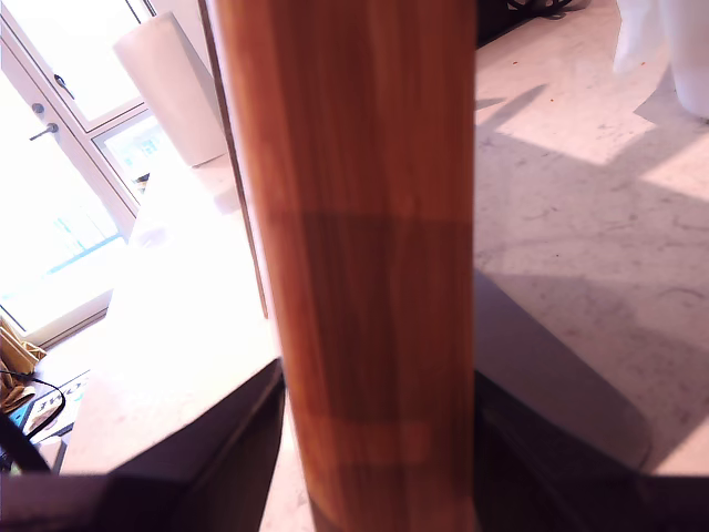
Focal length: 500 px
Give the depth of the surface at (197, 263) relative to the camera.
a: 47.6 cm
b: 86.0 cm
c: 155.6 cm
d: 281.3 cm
a: 47.6 cm
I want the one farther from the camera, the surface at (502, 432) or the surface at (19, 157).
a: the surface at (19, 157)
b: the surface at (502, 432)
a: the surface at (19, 157)
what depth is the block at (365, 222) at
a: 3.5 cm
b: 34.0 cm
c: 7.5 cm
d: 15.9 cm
c: 7.5 cm
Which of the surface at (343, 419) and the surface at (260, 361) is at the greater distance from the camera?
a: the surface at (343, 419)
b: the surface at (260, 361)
b: the surface at (260, 361)
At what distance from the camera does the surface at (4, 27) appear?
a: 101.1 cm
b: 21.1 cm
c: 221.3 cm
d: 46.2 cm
c: 221.3 cm
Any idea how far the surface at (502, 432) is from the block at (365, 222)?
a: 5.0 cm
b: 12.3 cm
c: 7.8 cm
a: 5.0 cm
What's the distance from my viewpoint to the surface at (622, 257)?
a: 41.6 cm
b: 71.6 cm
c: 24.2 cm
c: 24.2 cm
